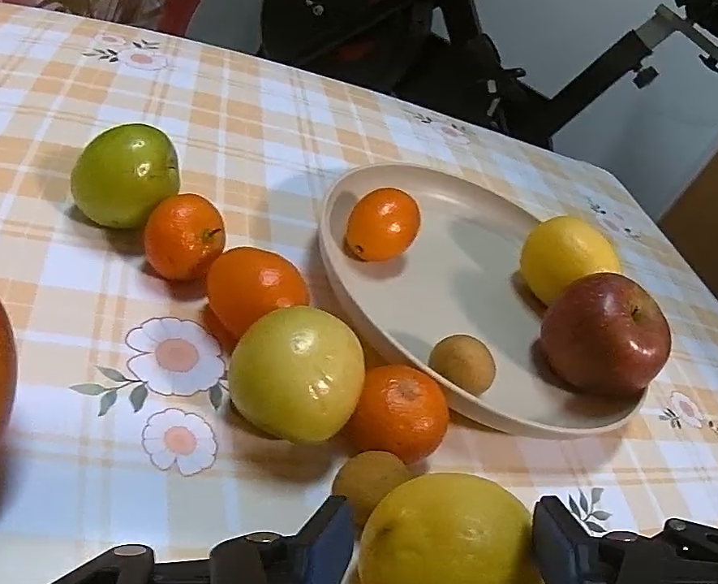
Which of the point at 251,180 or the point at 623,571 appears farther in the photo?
the point at 251,180

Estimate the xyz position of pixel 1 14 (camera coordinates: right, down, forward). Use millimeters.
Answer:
(-278, -218, 370)

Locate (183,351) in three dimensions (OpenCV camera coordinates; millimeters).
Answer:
(-67, 21, 223)

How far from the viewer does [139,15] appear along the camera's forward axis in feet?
2.840

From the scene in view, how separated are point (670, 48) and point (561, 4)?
0.284 metres

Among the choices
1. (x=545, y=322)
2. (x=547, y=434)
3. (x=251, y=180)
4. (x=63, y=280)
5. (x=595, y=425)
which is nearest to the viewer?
(x=63, y=280)

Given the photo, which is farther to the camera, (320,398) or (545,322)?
(545,322)

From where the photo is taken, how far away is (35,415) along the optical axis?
0.579ft

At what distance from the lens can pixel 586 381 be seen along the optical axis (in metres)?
0.277

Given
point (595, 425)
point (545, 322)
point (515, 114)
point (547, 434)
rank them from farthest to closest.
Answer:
point (515, 114) → point (545, 322) → point (595, 425) → point (547, 434)

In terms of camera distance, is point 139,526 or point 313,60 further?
point 313,60

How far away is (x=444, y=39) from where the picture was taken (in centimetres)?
126.8

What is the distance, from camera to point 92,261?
0.776ft

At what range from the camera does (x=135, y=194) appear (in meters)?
0.236

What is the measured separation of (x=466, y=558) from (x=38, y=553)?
0.394 feet

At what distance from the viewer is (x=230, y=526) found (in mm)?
178

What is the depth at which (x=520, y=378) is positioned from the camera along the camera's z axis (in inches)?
11.31

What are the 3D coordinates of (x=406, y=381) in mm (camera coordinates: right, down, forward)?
(17, 32, 214)

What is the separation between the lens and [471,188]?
0.377m

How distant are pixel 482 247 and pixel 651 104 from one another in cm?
118.2

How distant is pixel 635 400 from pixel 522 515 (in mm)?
162

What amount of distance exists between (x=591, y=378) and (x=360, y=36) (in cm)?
122.8

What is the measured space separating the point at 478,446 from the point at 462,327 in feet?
0.227
